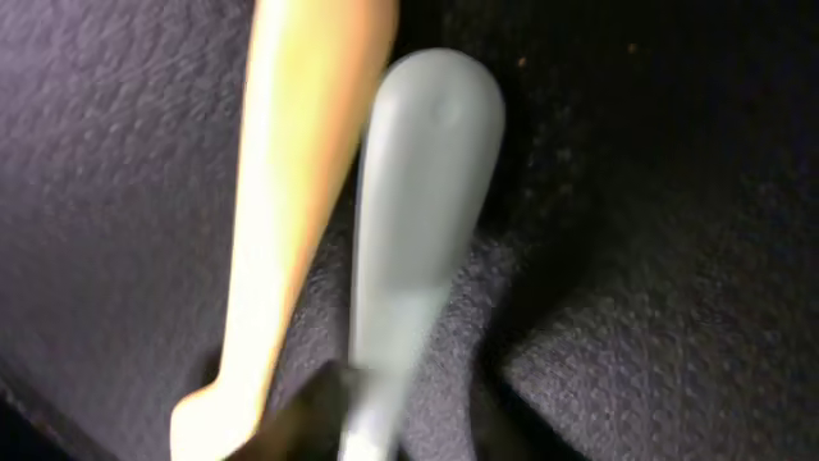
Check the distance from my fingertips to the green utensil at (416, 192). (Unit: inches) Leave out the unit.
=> 1.8
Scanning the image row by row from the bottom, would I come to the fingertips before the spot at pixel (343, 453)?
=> no
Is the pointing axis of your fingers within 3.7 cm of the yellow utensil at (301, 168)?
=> no
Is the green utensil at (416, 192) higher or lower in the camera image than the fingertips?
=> higher
